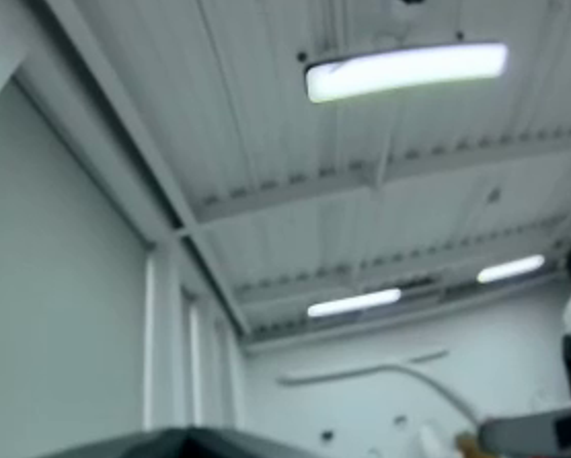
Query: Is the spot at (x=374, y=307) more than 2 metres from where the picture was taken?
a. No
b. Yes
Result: b.
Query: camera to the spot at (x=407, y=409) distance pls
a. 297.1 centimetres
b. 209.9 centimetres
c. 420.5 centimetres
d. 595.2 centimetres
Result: c.
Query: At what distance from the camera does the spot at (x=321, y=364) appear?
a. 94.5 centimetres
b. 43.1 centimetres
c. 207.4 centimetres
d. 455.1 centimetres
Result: d.
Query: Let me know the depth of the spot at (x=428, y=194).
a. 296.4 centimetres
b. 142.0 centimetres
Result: a.
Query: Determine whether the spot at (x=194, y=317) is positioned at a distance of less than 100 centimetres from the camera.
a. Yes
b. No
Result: b.
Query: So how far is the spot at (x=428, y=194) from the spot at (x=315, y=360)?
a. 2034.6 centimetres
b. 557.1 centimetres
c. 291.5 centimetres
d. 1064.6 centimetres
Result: c.
